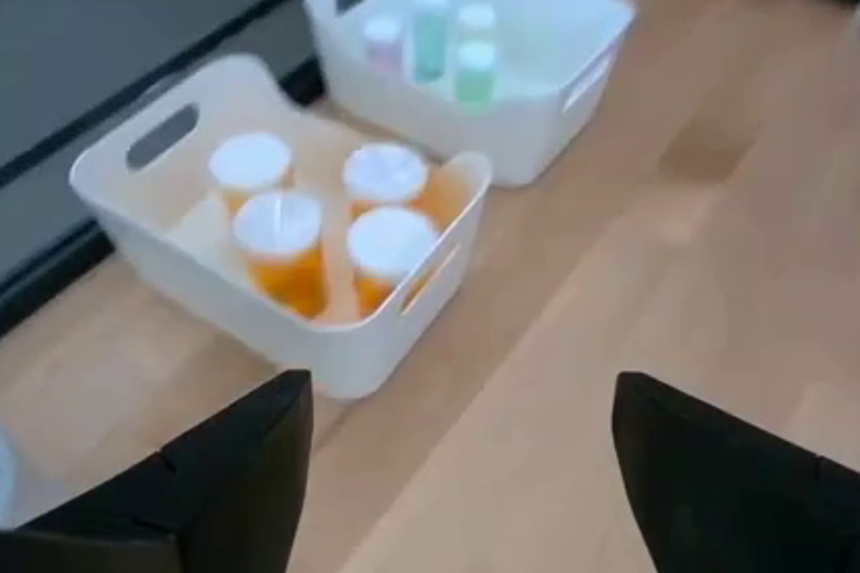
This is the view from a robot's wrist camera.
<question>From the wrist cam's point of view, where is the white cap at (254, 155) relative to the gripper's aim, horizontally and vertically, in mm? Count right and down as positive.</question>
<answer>-93, -2</answer>
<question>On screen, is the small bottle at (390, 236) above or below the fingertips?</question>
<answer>above</answer>
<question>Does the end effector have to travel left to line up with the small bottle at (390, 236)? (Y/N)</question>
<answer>Y</answer>
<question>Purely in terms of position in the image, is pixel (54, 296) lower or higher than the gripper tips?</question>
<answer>higher</answer>
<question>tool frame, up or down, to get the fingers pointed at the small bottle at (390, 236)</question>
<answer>down</answer>
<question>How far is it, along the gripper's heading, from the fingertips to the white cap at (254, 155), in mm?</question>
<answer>285</answer>
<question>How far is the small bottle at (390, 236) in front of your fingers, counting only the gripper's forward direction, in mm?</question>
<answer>229</answer>
